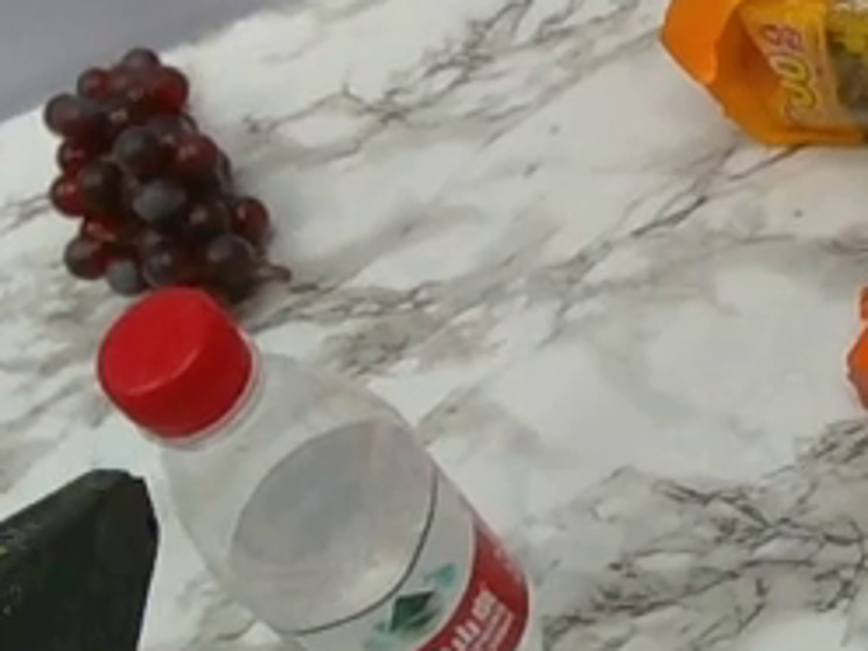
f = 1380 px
A speaker who always confuses left and right asks for 'the right one' of the bottle located at x=313, y=502 and the cap located at x=173, y=355 in this picture. Which do they actually want, the cap located at x=173, y=355 or the bottle located at x=313, y=502? Format: JSON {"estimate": "the cap"}
A tally swapped the sizes of the two items. Which item, the cap located at x=173, y=355 or the bottle located at x=313, y=502, did it record as the small one? Format: JSON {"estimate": "the bottle"}
With y measured downward from the top of the image, whose center has the lower y number, the cap located at x=173, y=355 or the bottle located at x=313, y=502? Format: JSON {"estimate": "the cap"}
If the photo were rotated a quarter turn clockwise, would the cap located at x=173, y=355 end up nearer the top or bottom? Format: JSON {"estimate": "top"}
Suppose the bottle located at x=313, y=502 gets the label 'smaller item' and the cap located at x=173, y=355 gets 'larger item'. Is that labeling mistaken? Format: JSON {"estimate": "yes"}
